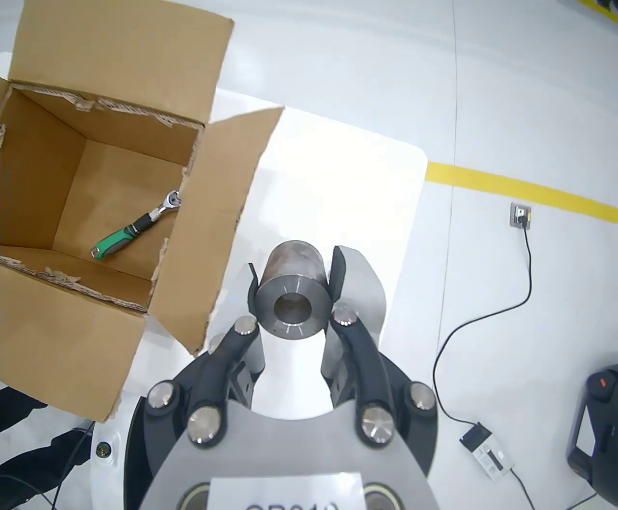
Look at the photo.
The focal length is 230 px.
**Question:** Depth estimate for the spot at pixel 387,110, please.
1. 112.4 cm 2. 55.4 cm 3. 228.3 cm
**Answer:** 1

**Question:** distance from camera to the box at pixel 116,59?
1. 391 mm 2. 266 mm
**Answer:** 2

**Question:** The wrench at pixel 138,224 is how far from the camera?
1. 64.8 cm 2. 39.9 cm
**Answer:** 2

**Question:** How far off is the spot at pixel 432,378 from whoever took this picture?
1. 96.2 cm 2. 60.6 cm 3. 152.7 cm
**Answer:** 1

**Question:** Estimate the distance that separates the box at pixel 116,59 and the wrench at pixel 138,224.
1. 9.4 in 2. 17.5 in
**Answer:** 1

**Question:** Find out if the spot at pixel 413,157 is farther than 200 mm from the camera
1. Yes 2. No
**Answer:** 1

